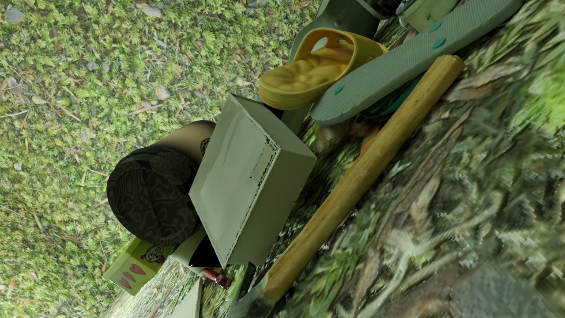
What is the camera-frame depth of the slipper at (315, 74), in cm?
60.8
